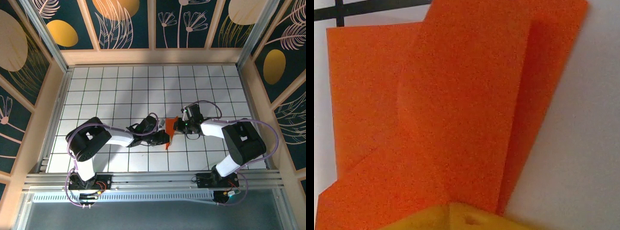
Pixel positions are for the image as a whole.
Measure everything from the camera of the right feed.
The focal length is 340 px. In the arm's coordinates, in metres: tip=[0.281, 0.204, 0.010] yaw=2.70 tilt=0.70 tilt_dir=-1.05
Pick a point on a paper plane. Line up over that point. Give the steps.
Paper plane: at (459, 95)
Spot straight below the gripper: (453, 220)
Error right in the picture ≈ 0.007 m
Error up in the picture ≈ 0.036 m
Picture right, in the arm's axes = (cos(yaw), sin(yaw)) = (cos(2.70), sin(2.70)) = (-0.904, 0.427)
Picture up, in the arm's axes = (-sin(yaw), cos(yaw)) = (-0.427, -0.904)
Move = error right * picture right + error up * picture up = 0.007 * (-0.904, 0.427) + 0.036 * (-0.427, -0.904) = (-0.022, -0.030) m
New position = tip + move = (0.281, 0.204) + (-0.022, -0.030) = (0.259, 0.174) m
Distance to move = sqrt((-0.022)^2 + (-0.030)^2) = 0.037 m
Already lined up (within 0.02 m)? 0.037 >= 0.02, so no
